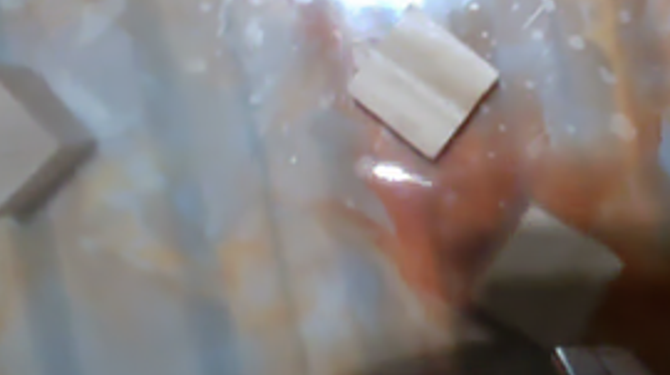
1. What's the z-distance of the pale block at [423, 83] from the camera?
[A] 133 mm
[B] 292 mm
[B] 292 mm
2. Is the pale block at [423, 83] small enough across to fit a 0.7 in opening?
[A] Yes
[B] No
[B] No
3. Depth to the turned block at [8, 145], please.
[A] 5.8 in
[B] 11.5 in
[B] 11.5 in
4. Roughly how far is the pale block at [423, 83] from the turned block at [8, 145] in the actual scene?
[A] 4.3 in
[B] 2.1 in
[A] 4.3 in
